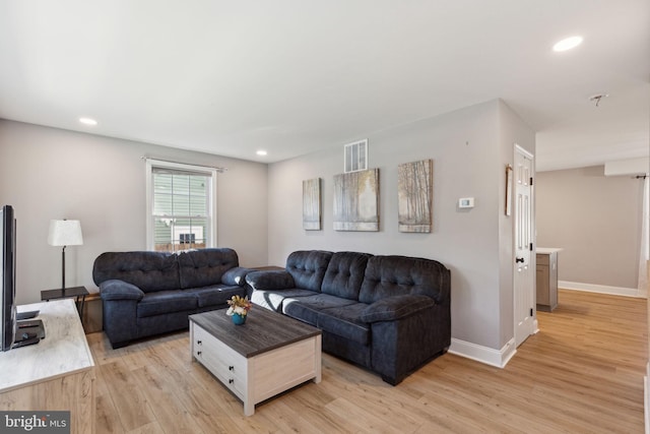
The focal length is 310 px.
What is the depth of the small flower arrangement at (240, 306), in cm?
262.9
